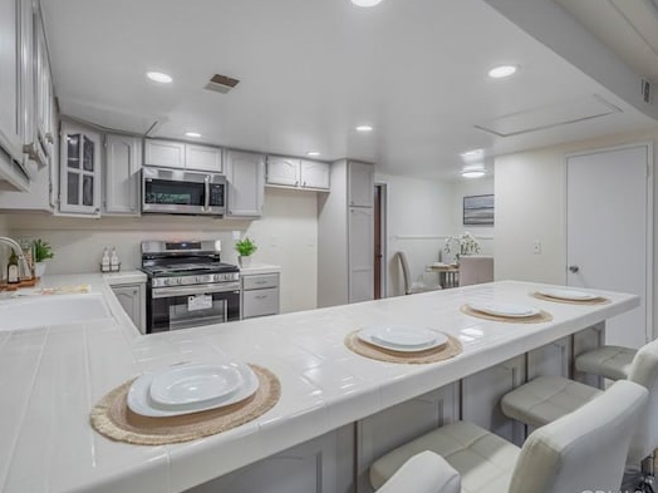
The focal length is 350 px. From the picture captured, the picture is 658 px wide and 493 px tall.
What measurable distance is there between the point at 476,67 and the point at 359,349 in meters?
1.68

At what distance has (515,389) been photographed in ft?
5.36

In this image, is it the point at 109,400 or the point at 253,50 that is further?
the point at 253,50

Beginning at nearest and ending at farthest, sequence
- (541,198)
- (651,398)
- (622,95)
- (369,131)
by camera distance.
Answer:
(651,398) < (622,95) < (369,131) < (541,198)

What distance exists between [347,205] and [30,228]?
10.3 ft

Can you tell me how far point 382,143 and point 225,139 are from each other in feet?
5.23

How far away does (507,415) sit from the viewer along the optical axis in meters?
1.50

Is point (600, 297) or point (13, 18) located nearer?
point (13, 18)

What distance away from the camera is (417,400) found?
124cm

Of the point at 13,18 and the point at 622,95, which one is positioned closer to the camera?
the point at 13,18

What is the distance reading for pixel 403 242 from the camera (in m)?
5.97

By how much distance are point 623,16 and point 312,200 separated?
11.7ft

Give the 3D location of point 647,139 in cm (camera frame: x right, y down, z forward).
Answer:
(281, -94, 306)

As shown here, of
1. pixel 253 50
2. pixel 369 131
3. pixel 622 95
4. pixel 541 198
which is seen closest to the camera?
pixel 253 50

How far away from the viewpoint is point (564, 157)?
3.56 meters

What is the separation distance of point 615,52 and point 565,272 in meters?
2.14

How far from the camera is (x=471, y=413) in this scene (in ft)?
4.84

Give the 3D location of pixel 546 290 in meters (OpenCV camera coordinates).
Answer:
(1.40, 0.28, 2.24)

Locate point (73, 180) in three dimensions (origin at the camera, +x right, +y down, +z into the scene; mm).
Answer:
(-2053, -537, 2844)

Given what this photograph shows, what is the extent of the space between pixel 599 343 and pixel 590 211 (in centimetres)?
162

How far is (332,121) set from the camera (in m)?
2.88

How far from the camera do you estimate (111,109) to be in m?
2.60

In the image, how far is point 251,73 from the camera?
6.68 ft
